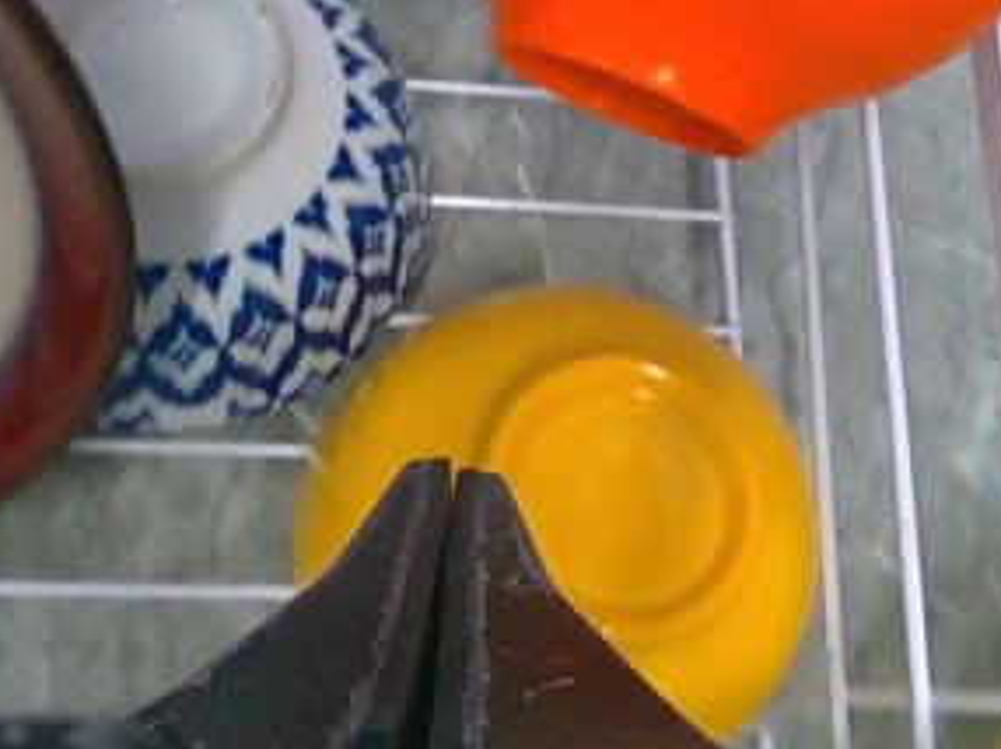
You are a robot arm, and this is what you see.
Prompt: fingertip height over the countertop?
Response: ~0.171 meters.

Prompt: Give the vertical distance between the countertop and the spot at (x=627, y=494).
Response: ~0.081 meters.

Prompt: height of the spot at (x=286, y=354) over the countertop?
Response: ~0.043 meters.

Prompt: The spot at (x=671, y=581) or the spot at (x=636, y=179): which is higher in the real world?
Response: The spot at (x=671, y=581).

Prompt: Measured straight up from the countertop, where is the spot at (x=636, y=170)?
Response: ~0.000 meters.

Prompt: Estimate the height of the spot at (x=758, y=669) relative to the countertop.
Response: ~0.071 meters.

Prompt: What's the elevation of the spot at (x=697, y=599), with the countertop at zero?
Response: ~0.081 meters.

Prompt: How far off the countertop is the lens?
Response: ~0.318 meters.

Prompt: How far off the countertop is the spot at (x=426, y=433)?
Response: ~0.068 meters.

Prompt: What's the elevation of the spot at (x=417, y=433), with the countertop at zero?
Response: ~0.067 meters.

